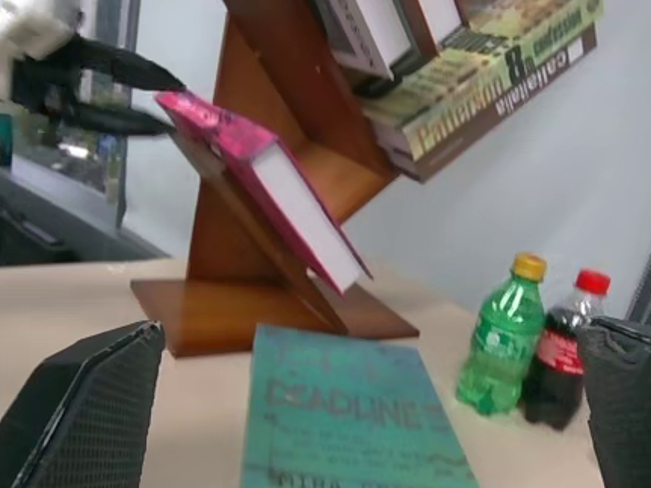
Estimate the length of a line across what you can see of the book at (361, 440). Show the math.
Physical span: about 16.0 cm
Edge pixels: (246, 428), (461, 451)
Span in the image = sqrt((461 - 246)^2 + (451 - 428)^2) = 216 px
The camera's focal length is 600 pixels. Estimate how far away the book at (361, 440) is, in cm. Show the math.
Distance = focal length * physical span / span in the image = 600 * 16.0 / 216 = 44.4 cm
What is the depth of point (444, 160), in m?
0.554
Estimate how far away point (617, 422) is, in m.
0.088
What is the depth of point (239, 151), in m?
0.441
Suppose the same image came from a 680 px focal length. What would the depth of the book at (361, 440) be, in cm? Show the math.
Distance = focal length * physical span / span in the image = 680 * 16.0 / 216 = 50.4 cm
